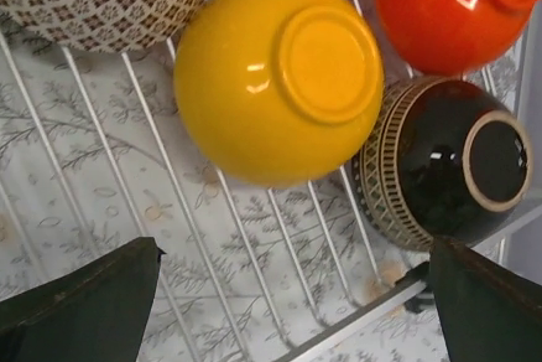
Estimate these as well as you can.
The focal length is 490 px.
1. For the gripper to line itself up with the dish rack located at (227, 288), does it need to move left or right?
Options: left | right
left
2. right or left: where does the dark patterned bowl located at (443, 166) have to go to get to the dish rack located at (227, 288)?
Options: left | right
left
3. Imagine someone sliding the dark patterned bowl located at (443, 166) over to the yellow-orange bowl located at (279, 77). Right or left, in the image?
Options: right | left
left
4. Look at the dish rack located at (227, 288). Is the yellow-orange bowl located at (279, 77) closer to the camera than that, or farther?
Options: farther | closer
closer
5. From the dark patterned bowl located at (443, 166), is the yellow-orange bowl located at (279, 77) down or up in the frame?
Options: up | down
up
6. The dish rack located at (227, 288) doesn't move. Which direction in the frame, up or down, does the yellow-orange bowl located at (279, 77) have to travel to reach it?
Options: up | down
down
